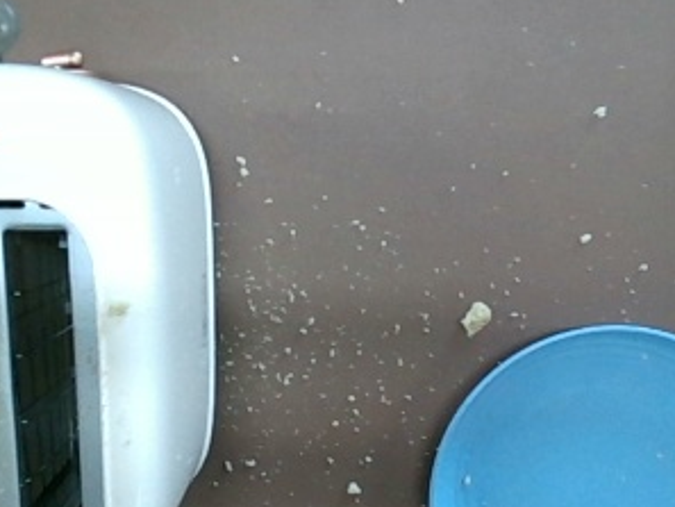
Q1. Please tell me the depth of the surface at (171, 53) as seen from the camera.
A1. approx. 0.485 meters

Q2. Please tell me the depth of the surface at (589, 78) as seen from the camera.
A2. approx. 0.490 meters

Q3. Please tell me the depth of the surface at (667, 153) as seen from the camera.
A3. approx. 0.494 meters

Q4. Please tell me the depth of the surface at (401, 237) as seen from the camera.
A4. approx. 0.497 meters

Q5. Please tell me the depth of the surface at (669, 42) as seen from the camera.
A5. approx. 0.488 meters

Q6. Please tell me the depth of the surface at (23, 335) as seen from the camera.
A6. approx. 0.349 meters

